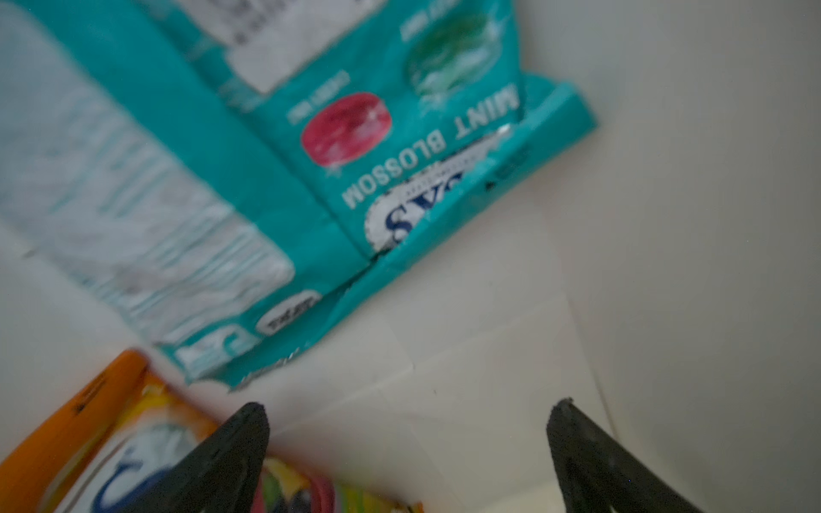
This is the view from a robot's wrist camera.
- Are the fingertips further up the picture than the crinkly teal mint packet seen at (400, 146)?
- No.
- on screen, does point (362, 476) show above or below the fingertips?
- Below.
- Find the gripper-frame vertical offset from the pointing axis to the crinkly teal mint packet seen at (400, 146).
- Up by 7.9 centimetres.
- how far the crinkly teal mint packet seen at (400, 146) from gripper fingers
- 8.0 centimetres.
